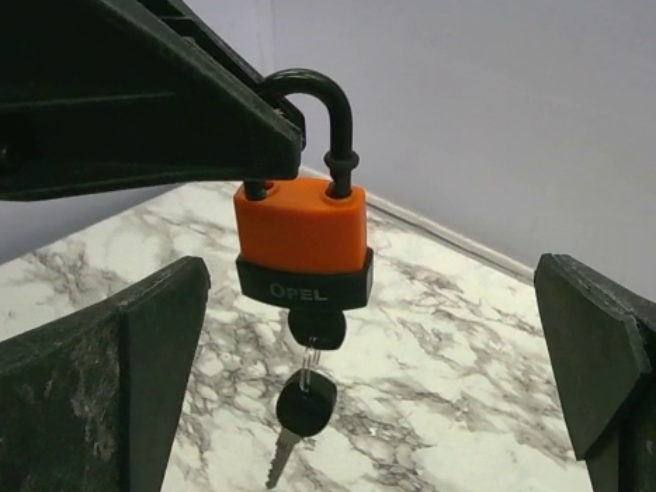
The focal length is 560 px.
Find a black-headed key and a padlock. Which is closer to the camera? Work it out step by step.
Black-headed key: at (305, 405), depth ~ 21.4 cm
Padlock: at (305, 257), depth ~ 17.7 cm
Comparison: 17.7 < 21.4
Closer: padlock
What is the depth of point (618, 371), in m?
0.099
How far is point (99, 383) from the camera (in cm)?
9.2
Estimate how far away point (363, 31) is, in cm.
76.2
